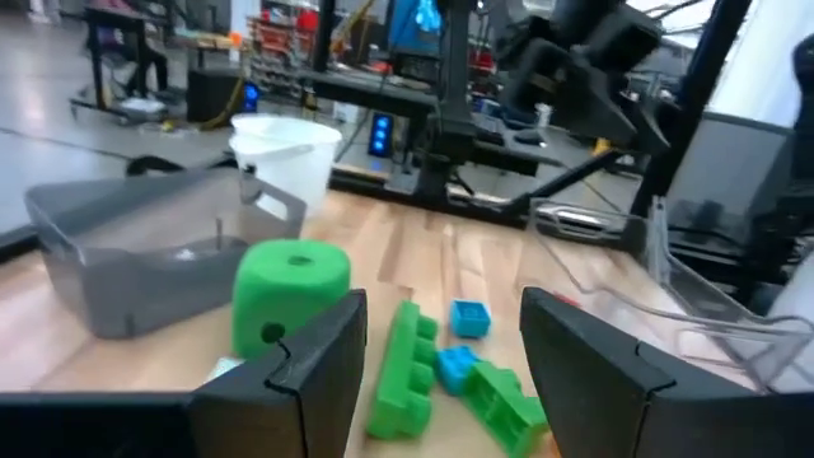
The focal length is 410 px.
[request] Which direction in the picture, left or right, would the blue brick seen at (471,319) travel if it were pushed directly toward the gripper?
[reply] left
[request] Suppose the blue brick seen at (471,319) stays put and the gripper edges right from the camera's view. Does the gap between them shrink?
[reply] yes
